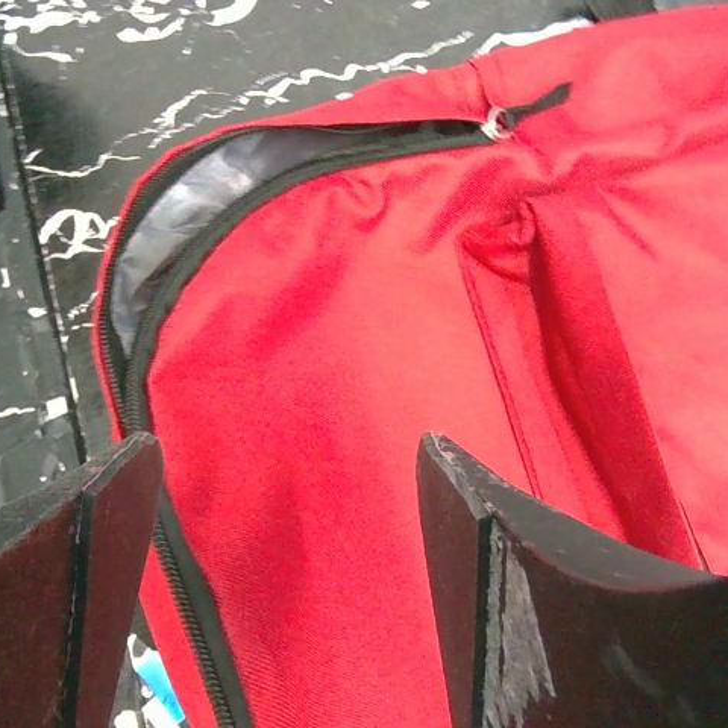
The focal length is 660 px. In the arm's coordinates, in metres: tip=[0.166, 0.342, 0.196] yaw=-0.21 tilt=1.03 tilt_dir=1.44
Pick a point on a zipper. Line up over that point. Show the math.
Zipper: pixel (445, 135)
Where the gripper would land: (335, 458)
Offset right in the picture ≈ 0.049 m
Offset up in the picture ≈ 0.135 m
Picture right, in the arm's axes = (cos(yaw), sin(yaw)) = (cos(-0.21), sin(-0.21)) = (0.978, -0.208)
Picture up, in the arm's axes = (-sin(yaw), cos(yaw)) = (0.208, 0.978)
Move = offset right · picture right + offset up · picture up = 0.049 · (0.978, -0.208) + 0.135 · (0.208, 0.978) = (0.076, 0.122) m
Goal = tip + move = (0.166, 0.342) + (0.076, 0.122) = (0.242, 0.464) m
Length of the move = √(0.076² + 0.122²) = 0.144 m
Lined up before the move (within 0.02 m)? 0.144 ≥ 0.02, so no
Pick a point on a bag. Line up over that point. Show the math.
Bag: pixel (584, 254)
Where the gripper would land: (335, 458)
Offset right in the picture ≈ 0.098 m
Offset up in the picture ≈ 0.076 m
Picture right, in the arm's axes = (cos(yaw), sin(yaw)) = (cos(-0.21), sin(-0.21)) = (0.978, -0.208)
Picture up, in the arm's axes = (-sin(yaw), cos(yaw)) = (0.208, 0.978)
Move = offset right · picture right + offset up · picture up = 0.098 · (0.978, -0.208) + 0.076 · (0.208, 0.978) = (0.112, 0.054) m
Goal = tip + move = (0.166, 0.342) + (0.112, 0.054) = (0.278, 0.396) m
Length of the move = √(0.112² + 0.054²) = 0.124 m
Lined up before the move (within 0.02 m)? 0.124 ≥ 0.02, so no
